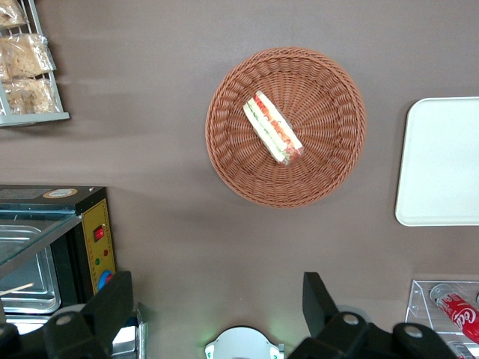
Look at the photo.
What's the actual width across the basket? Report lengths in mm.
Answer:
Approx. 291 millimetres.
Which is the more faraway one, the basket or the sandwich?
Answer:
The basket.
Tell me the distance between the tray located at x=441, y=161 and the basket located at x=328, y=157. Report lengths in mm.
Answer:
Approx. 232 millimetres.
